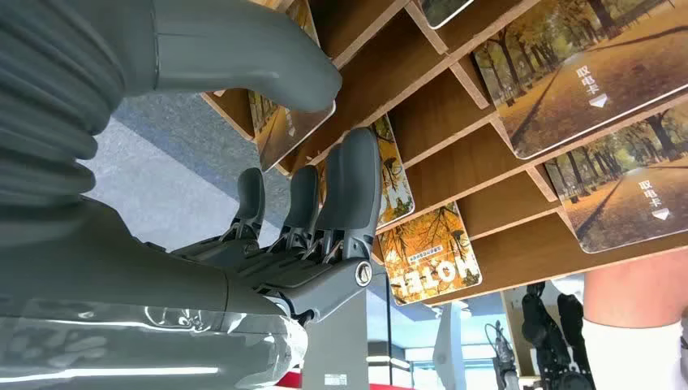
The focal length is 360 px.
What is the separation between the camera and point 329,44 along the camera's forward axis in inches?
5.98

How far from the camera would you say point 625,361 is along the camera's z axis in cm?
45.7

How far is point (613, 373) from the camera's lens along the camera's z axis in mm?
464

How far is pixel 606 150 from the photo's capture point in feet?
0.45

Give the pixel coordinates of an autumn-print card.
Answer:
[284, 129]
